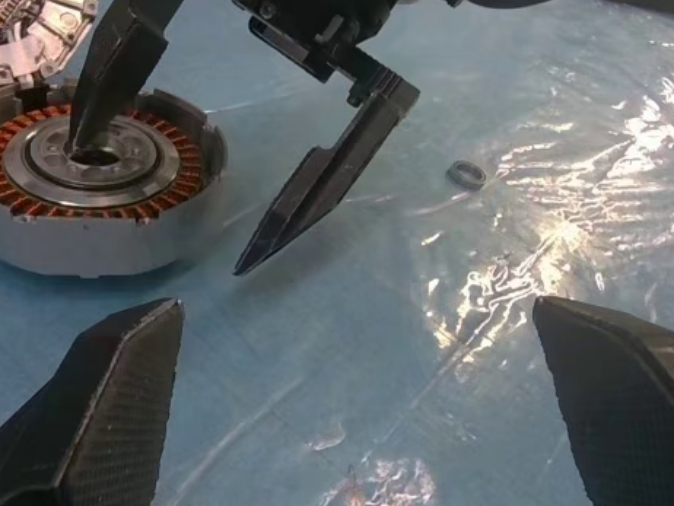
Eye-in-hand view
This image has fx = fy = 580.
Guess how far point (480, 40) is from the lens.
(1) 86.6 cm (2) 49.6 cm (3) 151.2 cm
(2)

Please tell me the depth of the motor housing seen at (82, 196) as seen from the camera.
(1) 12.0 cm (2) 27.7 cm (3) 18.2 cm
(3)

Who is nearer to the camera, point (241, 352) or point (264, 82)?
(1) point (264, 82) (2) point (241, 352)
(2)

I'd like the distance from the camera to point (245, 391).
(1) 127.9 cm (2) 35.5 cm (3) 67.4 cm (4) 18.7 cm
(4)

How do point (129, 477) and point (651, 108) compare, which is closer to the camera?
(1) point (651, 108) (2) point (129, 477)
(2)

Find the depth of point (78, 432).
(1) 20.0 cm (2) 9.1 cm (3) 6.2 cm (4) 13.5 cm
(3)

